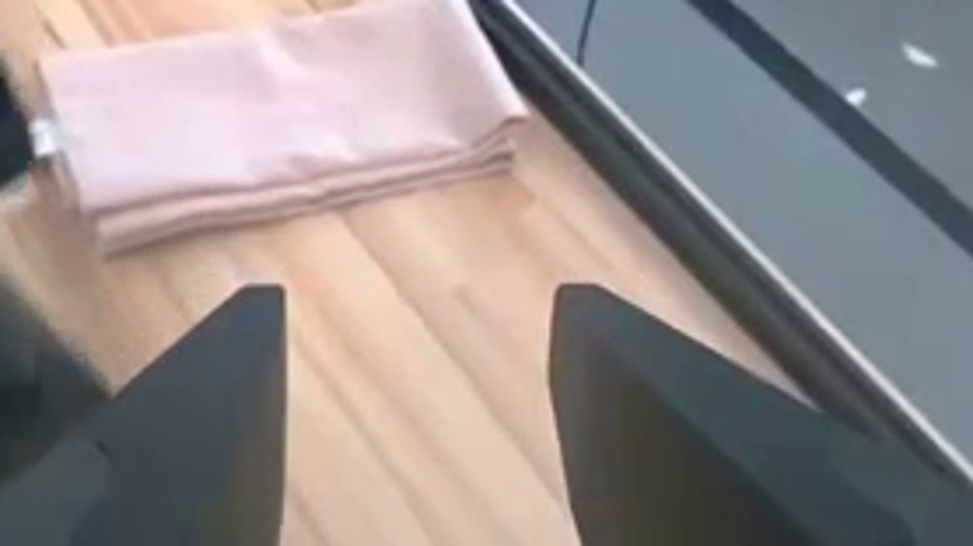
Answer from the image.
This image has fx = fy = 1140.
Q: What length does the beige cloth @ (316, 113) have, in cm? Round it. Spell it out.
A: twenty-three centimetres
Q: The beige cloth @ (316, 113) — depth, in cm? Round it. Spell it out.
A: fifty-nine centimetres
